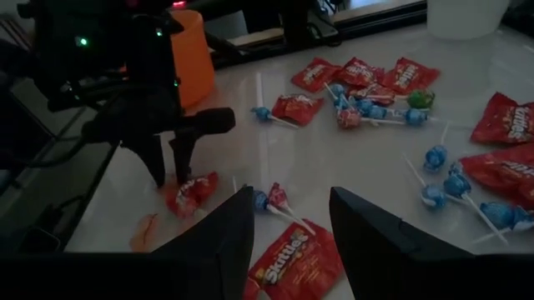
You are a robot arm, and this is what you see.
If the gripper moved a little to the left in this view, would it get closer to the red packet near (x=505, y=126)?
Answer: no
Sweeping sideways from the photo's centre, which direction gets you to the red packet near (x=505, y=126) before you hit the edge, left or right?
Answer: right
